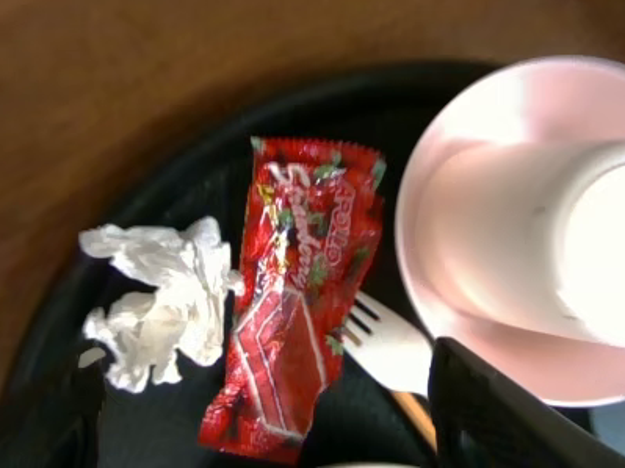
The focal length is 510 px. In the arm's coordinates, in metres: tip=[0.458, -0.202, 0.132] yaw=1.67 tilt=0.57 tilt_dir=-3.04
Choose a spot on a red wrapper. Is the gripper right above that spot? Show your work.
Red wrapper: at (293, 295)
Spot straight below the gripper: (269, 300)
Gap right in the image ~ 0.010 m
Gap up in the image ~ 0.002 m
Image right, in the arm's axes = (cos(yaw), sin(yaw)) = (cos(1.67), sin(1.67)) = (-0.099, 0.995)
Image up, in the arm's axes = (-sin(yaw), cos(yaw)) = (-0.995, -0.099)
Move = gap right * image right + gap up * image up = 0.010 * (-0.099, 0.995) + 0.002 * (-0.995, -0.099) = (-0.003, 0.010) m
Target = tip + move = (0.458, -0.202) + (-0.003, 0.010) = (0.455, -0.192) m
Distance to move = sqrt((-0.003)**2 + 0.010**2) = 0.010 m
Lined up (within 0.02 m)? 0.010 < 0.02, so yes
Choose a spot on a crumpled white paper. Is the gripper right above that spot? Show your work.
Crumpled white paper: at (157, 302)
Spot straight below the gripper: (269, 300)
Gap right in the image ~ -0.046 m
Gap up in the image ~ 0.000 m
Image right, in the arm's axes = (cos(yaw), sin(yaw)) = (cos(1.67), sin(1.67)) = (-0.099, 0.995)
Image up, in the arm's axes = (-sin(yaw), cos(yaw)) = (-0.995, -0.099)
Move = gap right * image right + gap up * image up = -0.046 * (-0.099, 0.995) + 0.000 * (-0.995, -0.099) = (0.005, -0.046) m
Target = tip + move = (0.458, -0.202) + (0.005, -0.046) = (0.463, -0.248) m
Distance to move = sqrt(0.005**2 + (-0.046)**2) = 0.046 m
Lined up (within 0.02 m)? 0.046 >= 0.02, so no
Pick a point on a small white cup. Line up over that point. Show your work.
Small white cup: at (613, 243)
Spot straight below the gripper: (269, 300)
Gap right in the image ~ 0.101 m
Gap up in the image ~ 0.024 m
Image right, in the arm's axes = (cos(yaw), sin(yaw)) = (cos(1.67), sin(1.67)) = (-0.099, 0.995)
Image up, in the arm's axes = (-sin(yaw), cos(yaw)) = (-0.995, -0.099)
Move = gap right * image right + gap up * image up = 0.101 * (-0.099, 0.995) + 0.024 * (-0.995, -0.099) = (-0.034, 0.098) m
Target = tip + move = (0.458, -0.202) + (-0.034, 0.098) = (0.424, -0.104) m
Distance to move = sqrt((-0.034)**2 + 0.098**2) = 0.104 m
Lined up already (within 0.02 m)? 0.104 >= 0.02, so no
